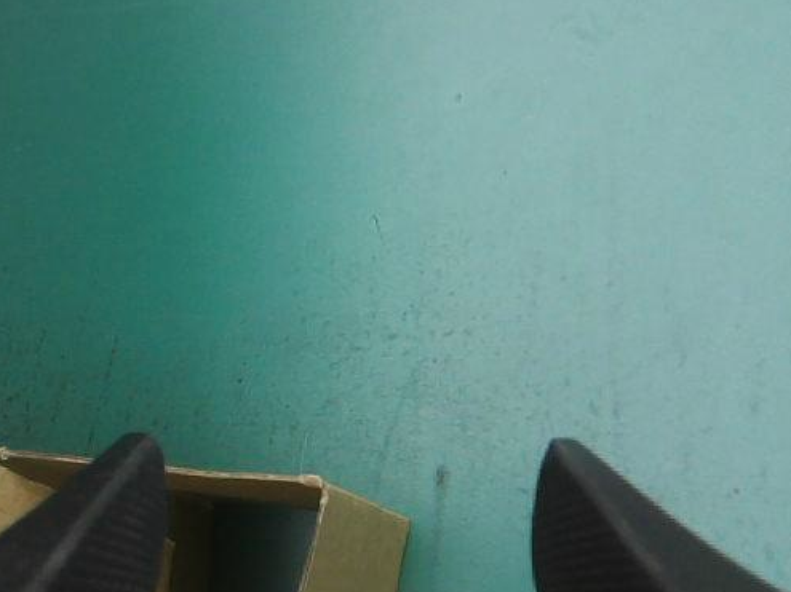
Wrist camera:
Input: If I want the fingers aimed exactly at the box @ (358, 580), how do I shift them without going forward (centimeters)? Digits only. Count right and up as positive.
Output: [+0.6, -15.2]
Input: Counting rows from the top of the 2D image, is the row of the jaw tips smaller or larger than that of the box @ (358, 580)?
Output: smaller
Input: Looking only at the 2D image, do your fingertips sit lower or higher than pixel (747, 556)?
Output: higher
